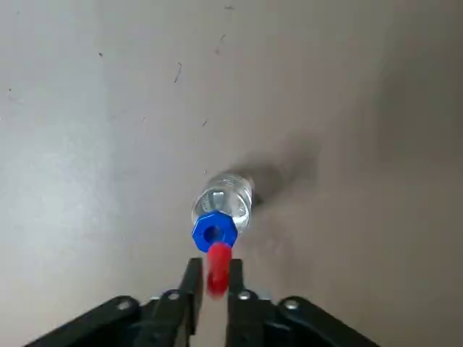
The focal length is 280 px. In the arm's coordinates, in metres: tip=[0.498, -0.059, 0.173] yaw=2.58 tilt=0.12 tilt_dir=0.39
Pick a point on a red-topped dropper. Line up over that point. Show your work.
Red-topped dropper: at (219, 253)
Going straight down, the gripper lands at: (217, 272)
Error right in the image ≈ 0.000 m
Error up in the image ≈ 0.006 m
Image right, in the arm's axes = (cos(yaw), sin(yaw)) = (cos(2.58), sin(2.58)) = (-0.846, 0.533)
Image up, in the arm's axes = (-sin(yaw), cos(yaw)) = (-0.533, -0.846)
Move = error right · image right + error up · image up = 0.000 · (-0.846, 0.533) + 0.006 · (-0.533, -0.846) = (-0.003, -0.005) m
New position = tip + move = (0.498, -0.059) + (-0.003, -0.005) = (0.495, -0.064) m
Distance to move = √((-0.003)² + (-0.005)²) = 0.006 m
Lined up to begin with (within 0.02 m)? 0.006 < 0.02, so yes
